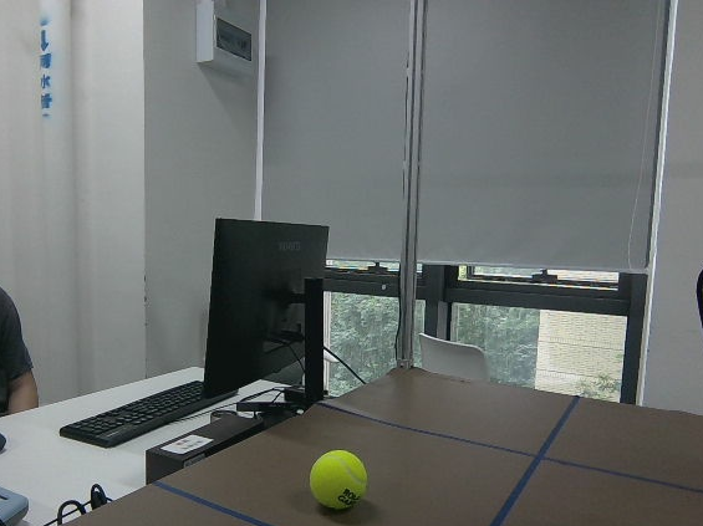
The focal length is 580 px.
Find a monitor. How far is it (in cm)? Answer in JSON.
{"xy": [268, 264], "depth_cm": 115.3}
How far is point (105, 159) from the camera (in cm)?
240.8
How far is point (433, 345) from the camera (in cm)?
219.0
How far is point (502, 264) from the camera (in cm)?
244.5
